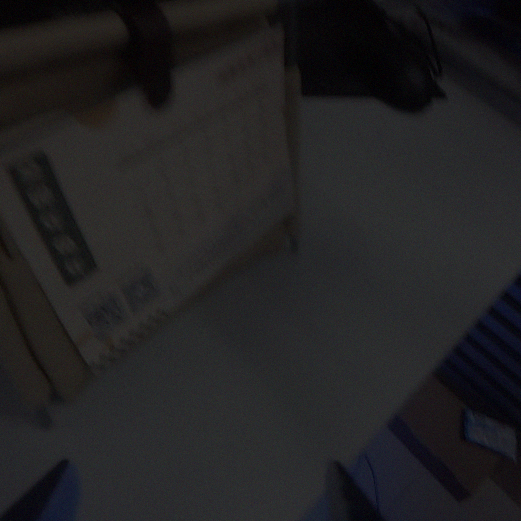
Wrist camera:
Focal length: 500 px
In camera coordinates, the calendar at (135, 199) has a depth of 0.224 m.
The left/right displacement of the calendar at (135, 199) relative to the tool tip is 0.043 m left.
